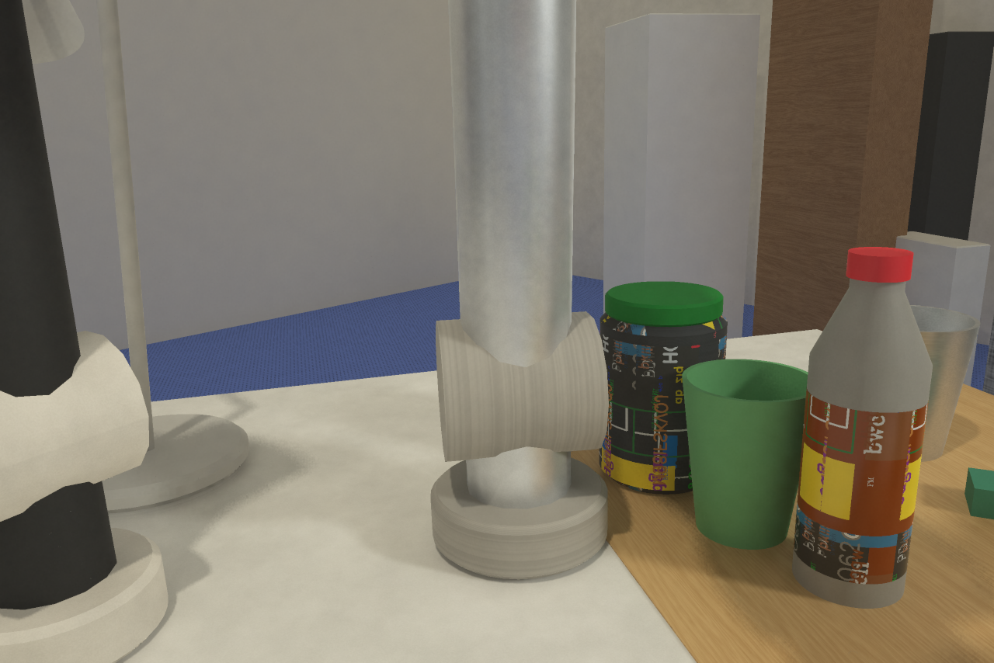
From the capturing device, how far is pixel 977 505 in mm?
499

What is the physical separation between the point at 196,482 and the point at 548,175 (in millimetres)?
352

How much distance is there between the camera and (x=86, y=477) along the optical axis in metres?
0.384

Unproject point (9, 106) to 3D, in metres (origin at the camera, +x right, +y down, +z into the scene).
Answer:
(-0.211, -0.097, 0.331)

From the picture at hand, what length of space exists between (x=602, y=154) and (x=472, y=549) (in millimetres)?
3929

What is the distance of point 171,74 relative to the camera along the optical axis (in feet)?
10.516

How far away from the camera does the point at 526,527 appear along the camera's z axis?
439 mm

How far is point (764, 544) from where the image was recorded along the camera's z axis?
0.471 meters

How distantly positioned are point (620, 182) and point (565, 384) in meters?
2.726

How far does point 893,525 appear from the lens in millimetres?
401

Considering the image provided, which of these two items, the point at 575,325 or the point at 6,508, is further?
the point at 575,325

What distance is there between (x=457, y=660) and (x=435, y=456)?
24.6cm

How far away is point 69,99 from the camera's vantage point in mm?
2974

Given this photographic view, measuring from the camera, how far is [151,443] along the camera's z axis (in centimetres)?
60.3

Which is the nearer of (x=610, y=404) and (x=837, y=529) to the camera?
(x=837, y=529)

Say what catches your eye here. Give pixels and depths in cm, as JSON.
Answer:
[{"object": "bottle", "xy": [863, 439], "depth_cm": 38.9}, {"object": "cup", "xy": [745, 448], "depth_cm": 44.7}]

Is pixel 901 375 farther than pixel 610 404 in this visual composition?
No

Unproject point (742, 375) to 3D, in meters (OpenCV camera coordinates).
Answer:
(0.163, 0.029, 0.509)
